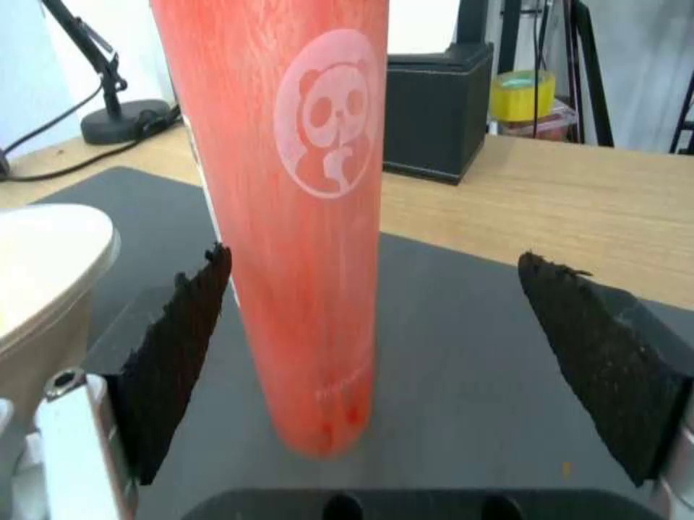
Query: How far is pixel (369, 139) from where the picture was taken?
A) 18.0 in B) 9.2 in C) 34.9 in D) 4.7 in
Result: D
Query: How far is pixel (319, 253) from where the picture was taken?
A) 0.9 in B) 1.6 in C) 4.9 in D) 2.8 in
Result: C
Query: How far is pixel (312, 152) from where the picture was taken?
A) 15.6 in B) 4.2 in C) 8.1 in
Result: B
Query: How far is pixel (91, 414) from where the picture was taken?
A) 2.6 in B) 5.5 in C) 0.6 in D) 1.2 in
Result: A
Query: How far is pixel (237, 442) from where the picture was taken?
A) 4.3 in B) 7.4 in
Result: B
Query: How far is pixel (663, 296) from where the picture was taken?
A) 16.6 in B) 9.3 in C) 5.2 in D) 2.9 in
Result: B
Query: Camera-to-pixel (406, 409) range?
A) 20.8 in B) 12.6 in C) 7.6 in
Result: C
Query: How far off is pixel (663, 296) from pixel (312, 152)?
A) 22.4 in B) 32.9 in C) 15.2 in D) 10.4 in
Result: D
